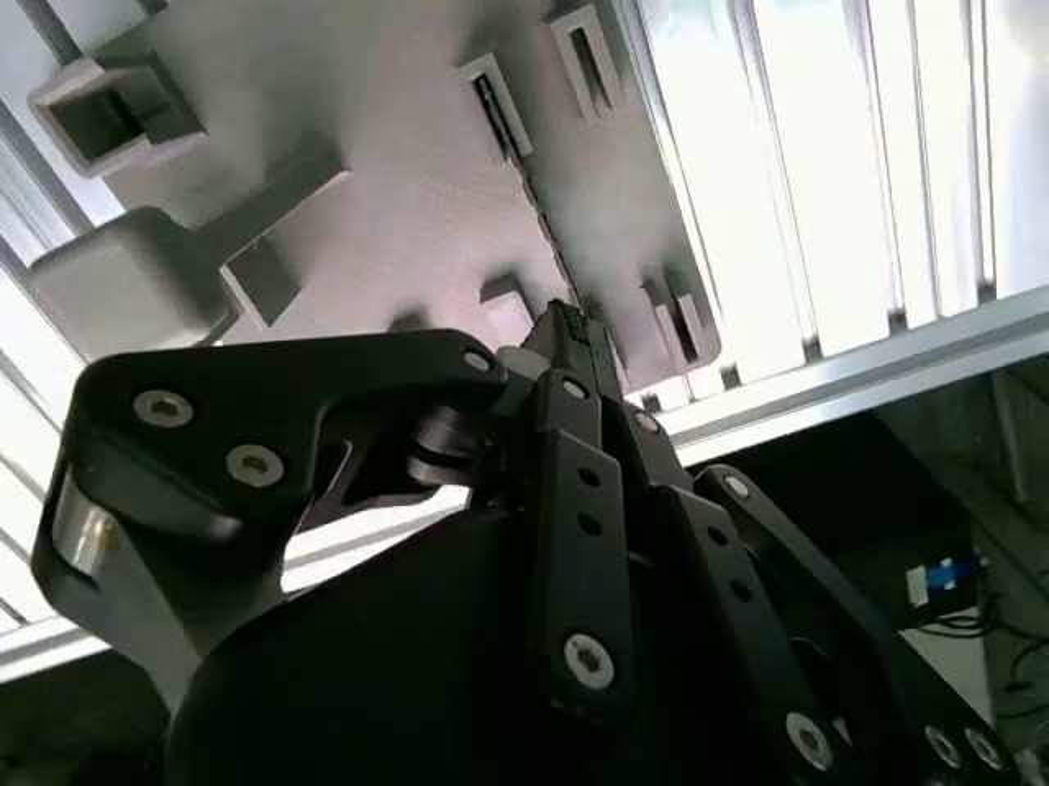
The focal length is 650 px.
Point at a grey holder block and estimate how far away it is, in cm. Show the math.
Pixel: (115, 113)
Opposite edges: (60, 148), (172, 79)
Apparent span = sqrt((172 - 60)^2 + (148 - 79)^2) = 132 px
Physical span ≈ 4.7 cm
Distance = focal length * physical span / apparent span = 650 * 4.7 / 132 = 23.1 cm
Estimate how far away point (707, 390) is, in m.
0.316
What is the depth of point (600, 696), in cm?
6.2
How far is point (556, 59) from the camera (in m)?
0.238
